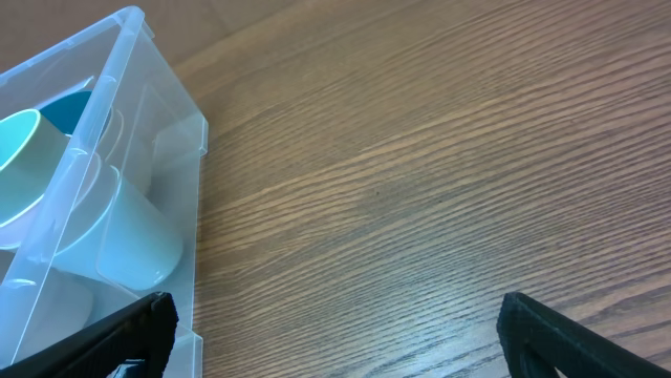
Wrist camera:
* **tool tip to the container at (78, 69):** 16 inches
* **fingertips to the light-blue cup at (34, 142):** 8 inches
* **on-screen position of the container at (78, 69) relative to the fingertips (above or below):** above
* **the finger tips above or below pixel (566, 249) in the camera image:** below
